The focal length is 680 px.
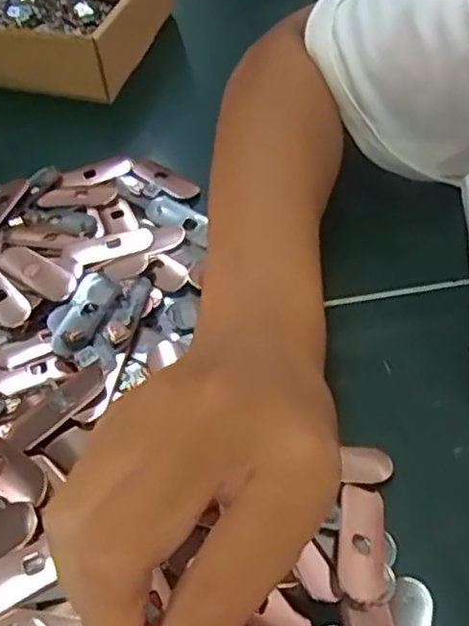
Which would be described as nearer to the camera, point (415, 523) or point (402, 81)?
point (415, 523)

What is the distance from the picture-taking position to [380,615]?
0.265m

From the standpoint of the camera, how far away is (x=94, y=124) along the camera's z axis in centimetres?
53.8

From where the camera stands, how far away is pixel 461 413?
0.316 meters

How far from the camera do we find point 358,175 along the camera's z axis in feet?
1.353

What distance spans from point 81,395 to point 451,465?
165 mm

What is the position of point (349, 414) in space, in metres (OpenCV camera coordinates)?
(0.053, 0.046, 0.317)

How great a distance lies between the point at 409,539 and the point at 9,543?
0.160 metres

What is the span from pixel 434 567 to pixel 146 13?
0.410 meters

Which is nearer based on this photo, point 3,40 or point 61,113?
point 3,40

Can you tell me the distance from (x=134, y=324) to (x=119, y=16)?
0.240m

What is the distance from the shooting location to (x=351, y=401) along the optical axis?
321mm

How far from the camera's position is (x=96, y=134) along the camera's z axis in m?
0.544

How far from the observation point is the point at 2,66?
461mm

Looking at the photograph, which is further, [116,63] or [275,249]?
[116,63]

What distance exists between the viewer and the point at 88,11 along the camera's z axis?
52.7cm

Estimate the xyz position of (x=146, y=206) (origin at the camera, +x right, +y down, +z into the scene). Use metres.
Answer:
(-0.052, -0.064, 0.399)

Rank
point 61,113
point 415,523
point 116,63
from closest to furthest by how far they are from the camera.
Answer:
point 415,523 < point 116,63 < point 61,113

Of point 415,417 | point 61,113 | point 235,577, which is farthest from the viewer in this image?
point 61,113

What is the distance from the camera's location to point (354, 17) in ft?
1.066

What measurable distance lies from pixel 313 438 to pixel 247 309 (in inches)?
3.25

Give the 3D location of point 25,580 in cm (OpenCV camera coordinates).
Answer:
(-8.0, 10.1, 26.5)

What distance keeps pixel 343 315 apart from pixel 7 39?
0.959 feet
